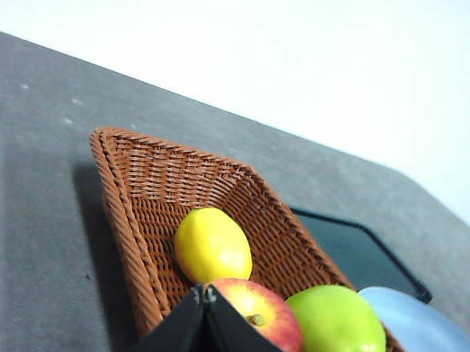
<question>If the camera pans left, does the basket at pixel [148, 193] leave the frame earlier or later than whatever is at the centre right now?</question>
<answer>later</answer>
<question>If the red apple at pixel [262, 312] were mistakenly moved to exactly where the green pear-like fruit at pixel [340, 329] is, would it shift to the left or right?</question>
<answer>right</answer>
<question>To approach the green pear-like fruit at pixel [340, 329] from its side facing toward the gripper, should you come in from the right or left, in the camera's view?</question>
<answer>left</answer>
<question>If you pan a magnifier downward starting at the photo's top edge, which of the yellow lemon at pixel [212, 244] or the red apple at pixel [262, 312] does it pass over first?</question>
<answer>the yellow lemon</answer>
